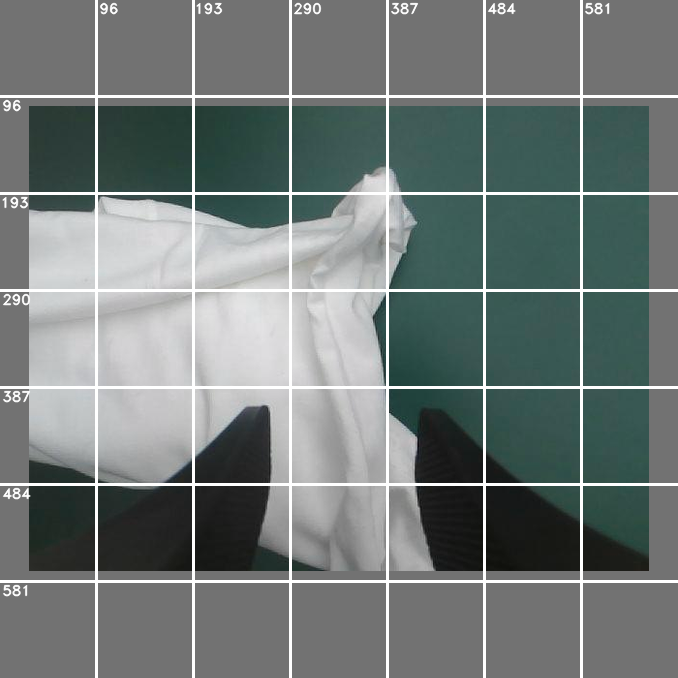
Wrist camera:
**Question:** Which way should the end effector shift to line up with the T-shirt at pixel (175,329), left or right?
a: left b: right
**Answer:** a

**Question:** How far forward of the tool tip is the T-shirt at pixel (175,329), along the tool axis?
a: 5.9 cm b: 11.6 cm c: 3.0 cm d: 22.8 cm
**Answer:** b

